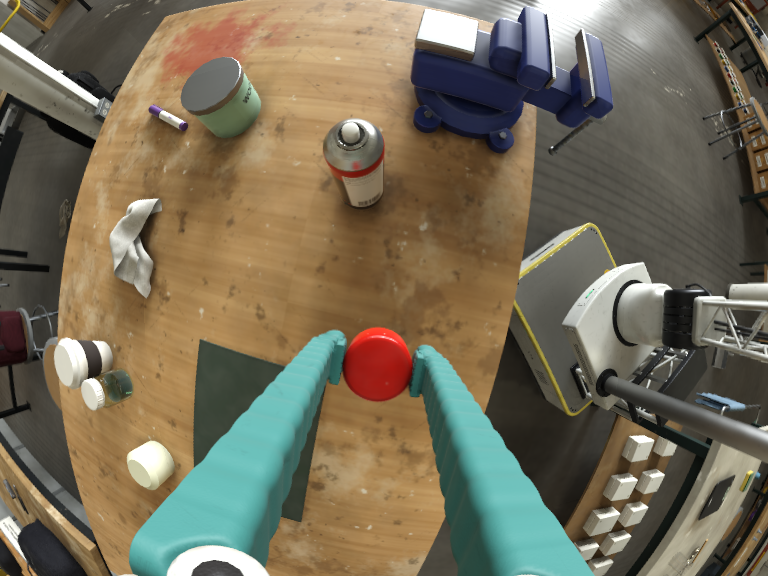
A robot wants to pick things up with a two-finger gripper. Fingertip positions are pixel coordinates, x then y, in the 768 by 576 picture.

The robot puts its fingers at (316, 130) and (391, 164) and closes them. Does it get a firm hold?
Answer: Yes

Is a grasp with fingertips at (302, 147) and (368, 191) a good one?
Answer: No

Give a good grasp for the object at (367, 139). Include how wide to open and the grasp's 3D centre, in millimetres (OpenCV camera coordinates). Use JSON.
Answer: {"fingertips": [[313, 156], [393, 140]], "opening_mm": 82, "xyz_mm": [-30, -141, 284]}

